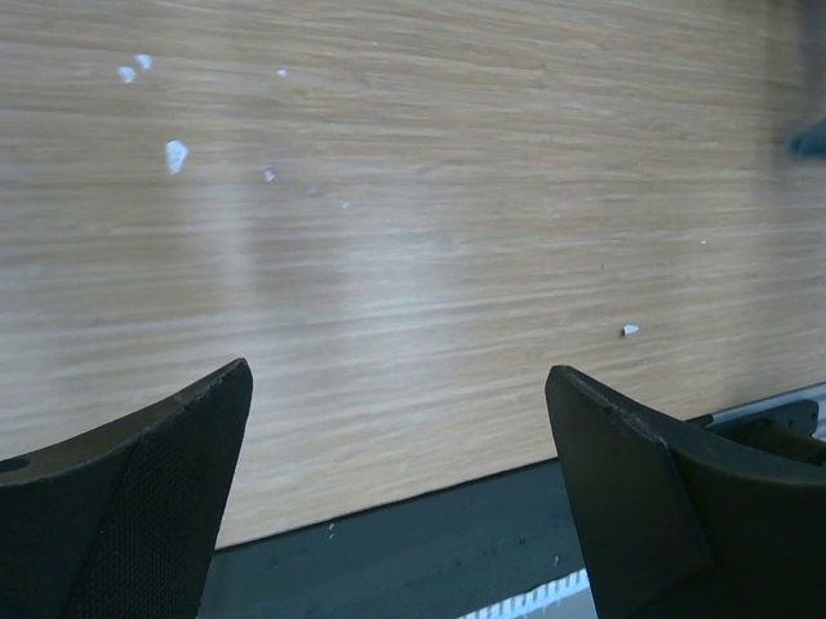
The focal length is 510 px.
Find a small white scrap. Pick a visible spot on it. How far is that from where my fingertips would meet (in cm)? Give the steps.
Where the fingertips would meet: pixel (402, 374), depth ≈ 14.9 cm
Small white scrap: pixel (176, 148), depth ≈ 25.2 cm
Ahead = object depth − fingertip depth = 25.2 − 14.9 = 10.3 cm
Right of the fingertips ≈ -11.6 cm
Down from the fingertips ≈ -10.0 cm
Straight-line distance = √(ahead² + right² + down²) = √(10.3² + (-11.6)² + (-10.0)²) = 18.5 cm
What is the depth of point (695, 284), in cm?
43.1
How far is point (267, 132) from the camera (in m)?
0.269
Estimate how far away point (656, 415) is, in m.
0.103
